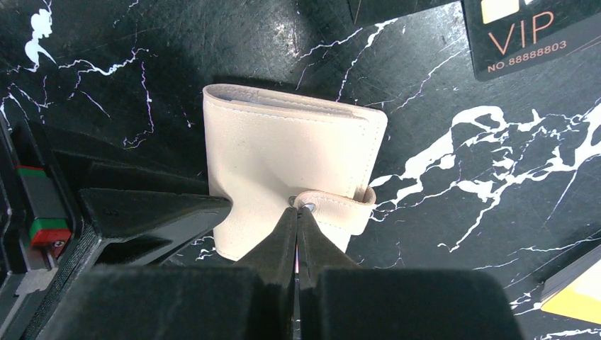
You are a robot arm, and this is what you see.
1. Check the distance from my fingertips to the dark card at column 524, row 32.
Close to 0.115 metres.
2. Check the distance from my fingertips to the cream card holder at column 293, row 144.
Close to 0.035 metres.
